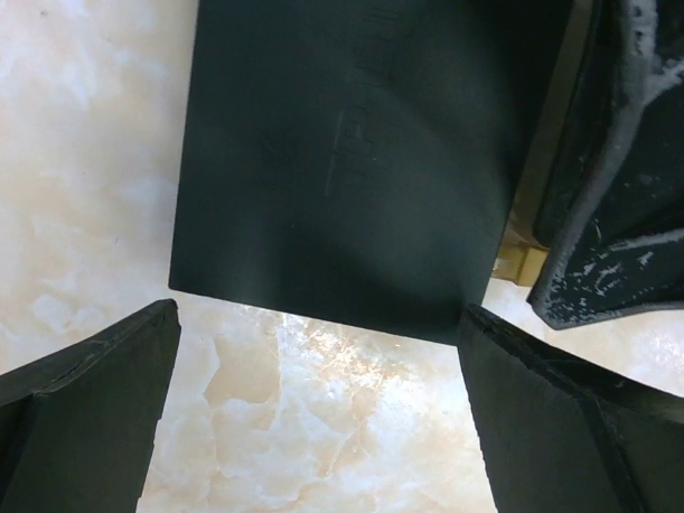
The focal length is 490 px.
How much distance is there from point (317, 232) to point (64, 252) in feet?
0.337

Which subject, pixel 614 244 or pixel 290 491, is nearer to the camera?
pixel 614 244

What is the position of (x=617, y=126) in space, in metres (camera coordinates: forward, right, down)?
(0.091, 0.051, -0.024)

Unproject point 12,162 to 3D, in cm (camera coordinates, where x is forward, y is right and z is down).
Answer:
(16.8, -12.0, -3.4)

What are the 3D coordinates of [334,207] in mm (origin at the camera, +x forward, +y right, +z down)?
(145, -2, -15)

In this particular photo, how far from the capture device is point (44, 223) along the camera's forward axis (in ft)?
0.571

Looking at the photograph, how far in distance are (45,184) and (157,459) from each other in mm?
122

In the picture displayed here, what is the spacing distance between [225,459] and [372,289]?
108mm

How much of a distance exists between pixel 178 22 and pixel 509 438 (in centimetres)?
15.5

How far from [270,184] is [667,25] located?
0.098 m

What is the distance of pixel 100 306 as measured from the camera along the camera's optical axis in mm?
183

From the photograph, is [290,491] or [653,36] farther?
[290,491]

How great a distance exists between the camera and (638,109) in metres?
0.087

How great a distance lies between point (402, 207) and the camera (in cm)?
14.4

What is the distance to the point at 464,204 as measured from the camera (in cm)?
14.4

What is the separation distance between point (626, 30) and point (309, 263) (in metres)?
0.098

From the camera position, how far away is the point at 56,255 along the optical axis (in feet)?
0.582

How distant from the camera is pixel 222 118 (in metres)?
0.137

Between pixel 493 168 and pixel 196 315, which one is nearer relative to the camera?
pixel 493 168

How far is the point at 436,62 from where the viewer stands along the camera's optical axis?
13.3 centimetres

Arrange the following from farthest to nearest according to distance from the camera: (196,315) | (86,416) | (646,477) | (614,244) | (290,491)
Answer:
(290,491) > (196,315) > (614,244) > (86,416) > (646,477)

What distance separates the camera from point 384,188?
143 mm

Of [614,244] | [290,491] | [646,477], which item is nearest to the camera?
[646,477]
